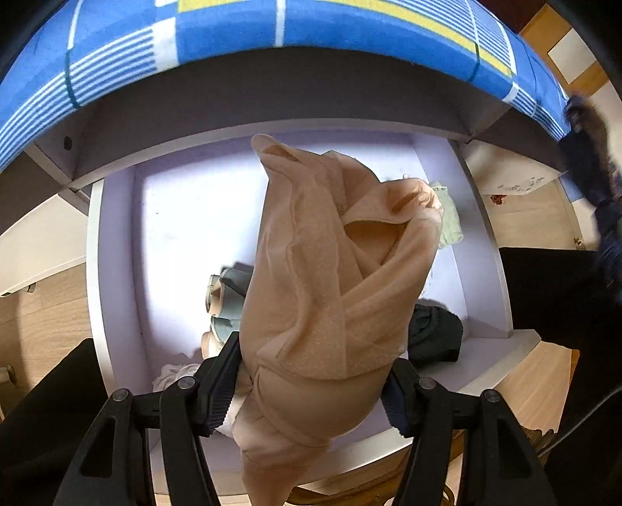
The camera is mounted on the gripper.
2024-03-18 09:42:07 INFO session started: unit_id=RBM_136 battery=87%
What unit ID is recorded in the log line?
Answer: The unit ID recorded is RBM_136.
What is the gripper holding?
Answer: a beige piece of fabric
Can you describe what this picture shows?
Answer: A black gripper holds a bunched beige fabric over an open white drawer with a few small cloth items inside, below a blue patterned fabric.
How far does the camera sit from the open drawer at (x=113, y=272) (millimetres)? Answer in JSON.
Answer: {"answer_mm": 167}
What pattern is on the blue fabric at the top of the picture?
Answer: stripes in a plaid pattern
